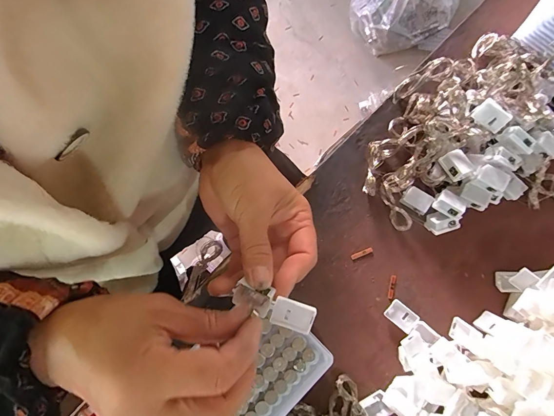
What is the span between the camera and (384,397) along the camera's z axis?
0.973 feet

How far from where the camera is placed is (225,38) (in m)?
0.27

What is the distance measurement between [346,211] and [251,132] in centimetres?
13.7

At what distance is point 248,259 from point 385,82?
1039 mm

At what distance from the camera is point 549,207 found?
0.34m

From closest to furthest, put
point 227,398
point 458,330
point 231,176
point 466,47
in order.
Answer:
point 227,398, point 231,176, point 458,330, point 466,47

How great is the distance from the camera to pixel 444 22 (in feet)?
3.60

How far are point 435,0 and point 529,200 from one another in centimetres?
101.5

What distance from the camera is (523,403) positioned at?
0.862 feet

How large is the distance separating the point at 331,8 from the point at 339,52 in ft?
0.56

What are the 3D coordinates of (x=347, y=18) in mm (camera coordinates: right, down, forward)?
(242, -646, 1143)

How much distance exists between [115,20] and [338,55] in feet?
3.65

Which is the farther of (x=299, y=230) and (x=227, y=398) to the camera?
(x=299, y=230)

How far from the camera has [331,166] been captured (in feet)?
1.13

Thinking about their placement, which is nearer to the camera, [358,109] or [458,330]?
[458,330]

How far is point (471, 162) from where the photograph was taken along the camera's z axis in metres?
0.31

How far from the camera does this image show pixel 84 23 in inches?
6.86

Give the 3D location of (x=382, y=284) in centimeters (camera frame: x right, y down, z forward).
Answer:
(10.3, 7.5, 32.8)

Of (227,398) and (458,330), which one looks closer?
(227,398)

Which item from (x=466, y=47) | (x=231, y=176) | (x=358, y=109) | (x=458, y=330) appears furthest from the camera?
(x=358, y=109)

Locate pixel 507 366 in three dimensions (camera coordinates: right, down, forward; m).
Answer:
(0.185, 0.127, 0.268)

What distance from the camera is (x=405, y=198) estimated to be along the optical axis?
32.8cm

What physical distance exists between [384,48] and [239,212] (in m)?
1.12
